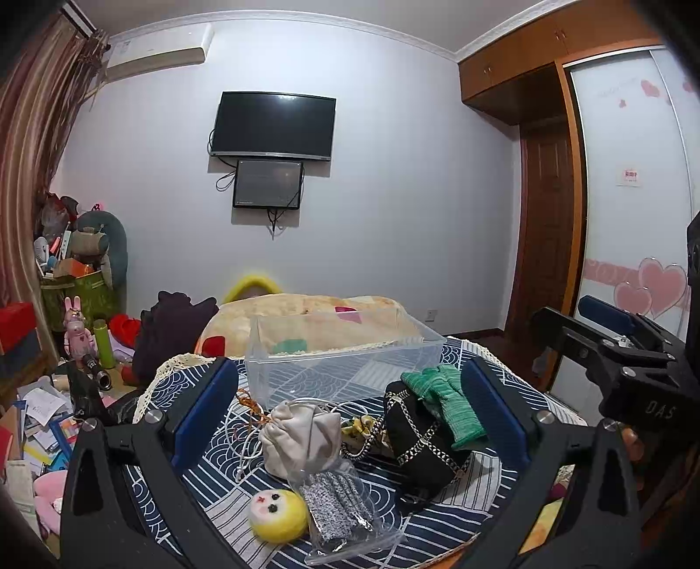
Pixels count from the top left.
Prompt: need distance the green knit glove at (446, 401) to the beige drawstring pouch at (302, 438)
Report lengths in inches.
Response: 5 in

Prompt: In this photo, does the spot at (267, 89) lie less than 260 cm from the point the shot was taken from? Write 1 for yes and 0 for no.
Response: 1

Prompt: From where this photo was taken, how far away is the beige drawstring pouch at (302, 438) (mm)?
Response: 200 mm

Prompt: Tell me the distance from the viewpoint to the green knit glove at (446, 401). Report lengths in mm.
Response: 206 mm

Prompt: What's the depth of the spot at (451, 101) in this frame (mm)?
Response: 1692 mm

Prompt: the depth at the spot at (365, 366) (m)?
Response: 0.31 m

